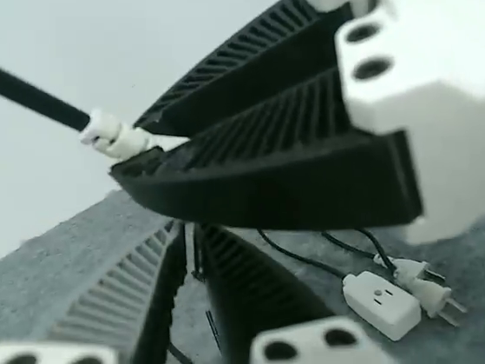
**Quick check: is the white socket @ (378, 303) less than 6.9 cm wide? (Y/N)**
Y

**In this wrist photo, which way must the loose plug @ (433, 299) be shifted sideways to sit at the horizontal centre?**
left

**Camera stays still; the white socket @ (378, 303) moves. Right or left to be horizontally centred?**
left

